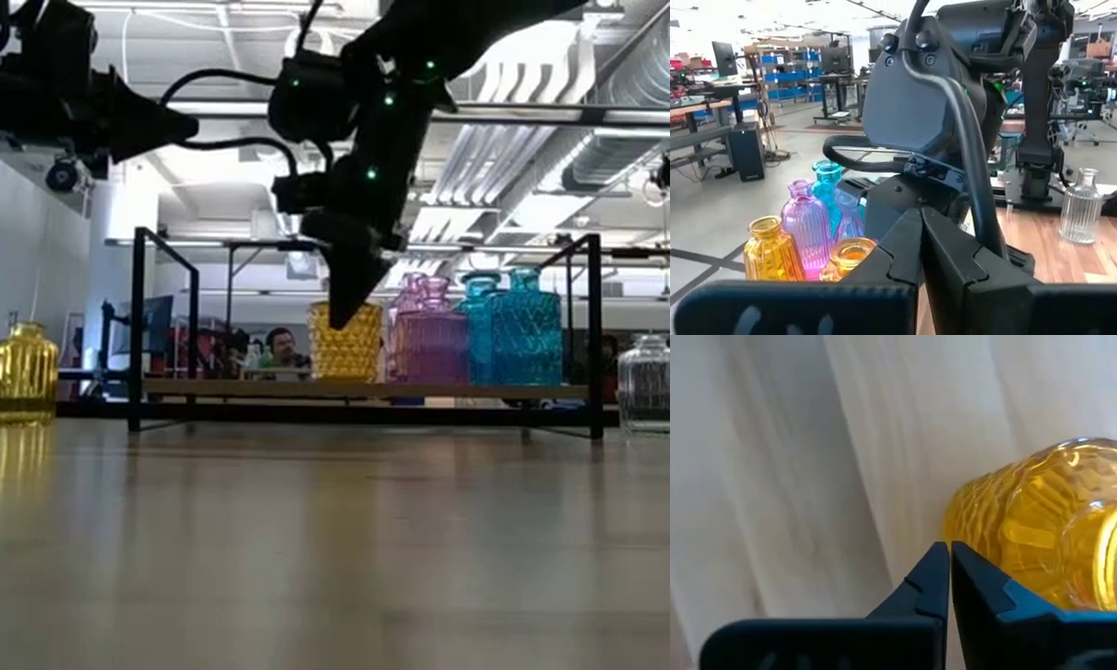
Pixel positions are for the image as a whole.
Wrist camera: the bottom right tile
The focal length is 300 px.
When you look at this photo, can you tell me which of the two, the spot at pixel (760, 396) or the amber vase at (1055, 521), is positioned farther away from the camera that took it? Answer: The spot at pixel (760, 396) lies farther out.
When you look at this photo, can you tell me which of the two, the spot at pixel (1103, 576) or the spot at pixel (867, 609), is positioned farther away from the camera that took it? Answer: The spot at pixel (867, 609) lies farther out.
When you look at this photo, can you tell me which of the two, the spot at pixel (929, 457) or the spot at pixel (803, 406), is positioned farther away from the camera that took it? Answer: The spot at pixel (803, 406) lies farther out.
